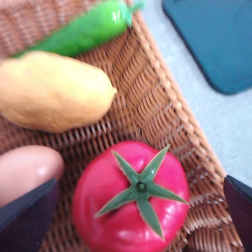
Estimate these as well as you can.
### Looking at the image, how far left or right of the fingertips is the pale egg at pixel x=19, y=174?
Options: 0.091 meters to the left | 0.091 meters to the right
0.091 meters to the left

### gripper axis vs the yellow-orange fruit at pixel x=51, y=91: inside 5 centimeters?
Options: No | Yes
No

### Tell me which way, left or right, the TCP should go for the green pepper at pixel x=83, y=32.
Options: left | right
left

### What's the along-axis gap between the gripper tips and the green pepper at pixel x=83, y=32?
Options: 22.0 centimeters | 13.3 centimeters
13.3 centimeters

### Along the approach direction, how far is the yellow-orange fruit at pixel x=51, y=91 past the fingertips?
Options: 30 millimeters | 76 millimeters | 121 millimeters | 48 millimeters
76 millimeters

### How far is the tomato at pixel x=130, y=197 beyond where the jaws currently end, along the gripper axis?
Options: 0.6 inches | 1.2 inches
0.6 inches

